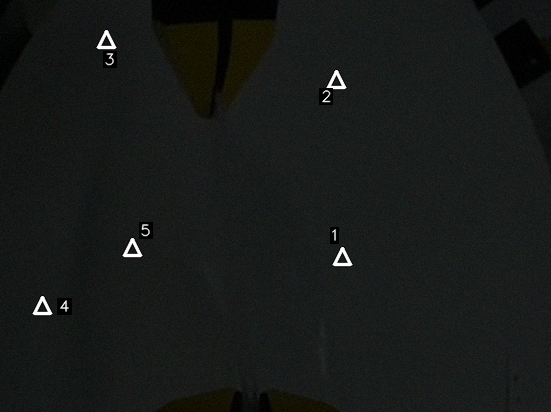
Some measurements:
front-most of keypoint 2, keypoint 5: keypoint 5
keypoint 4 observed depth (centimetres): 16.1
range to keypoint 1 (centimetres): 29.6
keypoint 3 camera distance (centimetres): 23.5
